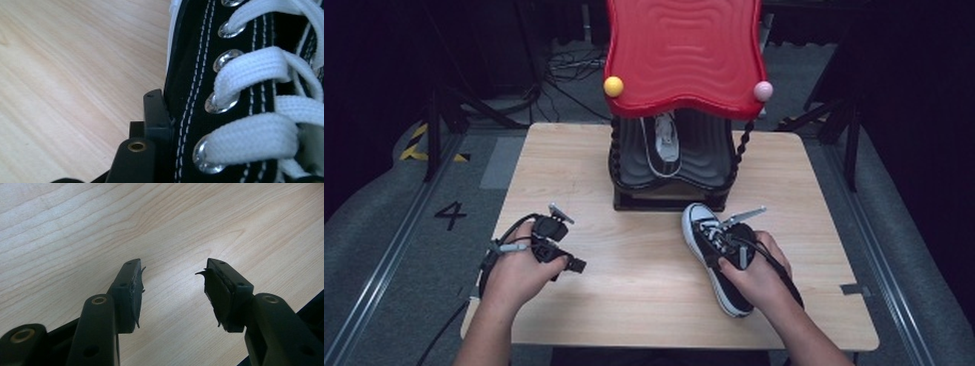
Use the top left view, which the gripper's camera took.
<question>Checking: how far is the point at [140, 83] from my camera right now?</question>
<answer>16.1 cm</answer>
<question>How far away from the viewer does the point at [246, 66] sit?</question>
<answer>7.2 cm</answer>
<question>Any idea how far the point at [98, 133] is from the point at [12, 88]?</question>
<answer>8.1 cm</answer>
<question>What's the distance to the point at [12, 88] from the camera position?</question>
<answer>17.3 cm</answer>
<question>In the actual world, the point at [20, 51] is how far from the point at [113, 121]?</question>
<answer>9.9 cm</answer>
